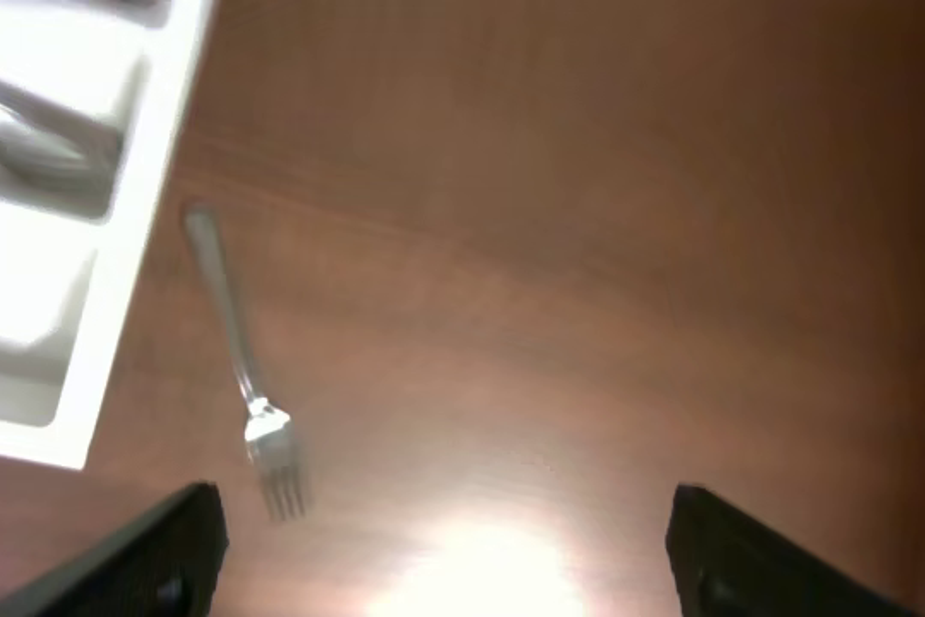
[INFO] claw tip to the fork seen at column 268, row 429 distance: 27.2 centimetres.
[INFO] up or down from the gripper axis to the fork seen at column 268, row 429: Down.
